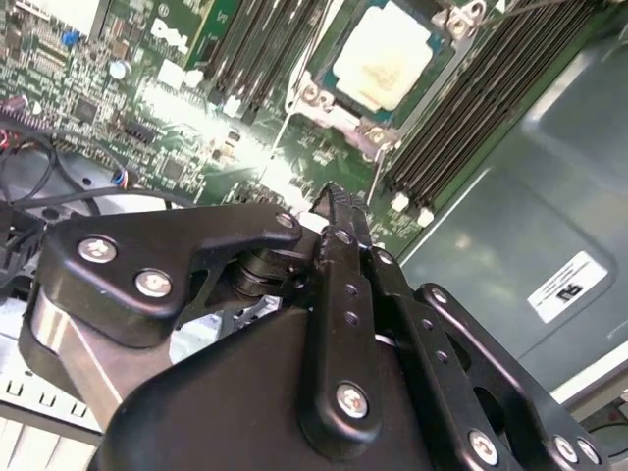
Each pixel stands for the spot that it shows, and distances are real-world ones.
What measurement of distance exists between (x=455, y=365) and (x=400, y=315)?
0.017 meters

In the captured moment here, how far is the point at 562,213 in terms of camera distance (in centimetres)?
17.6

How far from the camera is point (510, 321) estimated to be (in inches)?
6.82

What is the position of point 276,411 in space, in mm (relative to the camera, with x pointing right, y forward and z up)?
(-6, 62, -28)

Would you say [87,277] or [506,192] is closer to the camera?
[87,277]

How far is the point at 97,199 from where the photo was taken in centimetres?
27.0

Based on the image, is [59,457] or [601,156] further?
[59,457]

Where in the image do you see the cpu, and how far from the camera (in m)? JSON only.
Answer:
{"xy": [385, 54], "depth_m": 0.206}

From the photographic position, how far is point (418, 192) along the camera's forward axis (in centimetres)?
25.0

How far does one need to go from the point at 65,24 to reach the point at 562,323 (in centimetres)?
27.4

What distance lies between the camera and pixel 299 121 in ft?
0.758

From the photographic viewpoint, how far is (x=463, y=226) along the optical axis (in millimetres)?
236

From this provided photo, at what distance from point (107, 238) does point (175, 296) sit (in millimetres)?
18

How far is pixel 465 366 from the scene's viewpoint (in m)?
0.104

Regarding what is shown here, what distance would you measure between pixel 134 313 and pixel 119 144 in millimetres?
207

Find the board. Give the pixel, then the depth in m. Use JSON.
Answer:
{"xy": [148, 118], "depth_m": 0.230}

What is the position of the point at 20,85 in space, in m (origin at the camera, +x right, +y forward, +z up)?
(-0.167, 0.220, 0.085)

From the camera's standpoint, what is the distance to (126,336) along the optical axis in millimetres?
66

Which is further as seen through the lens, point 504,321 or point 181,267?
point 504,321
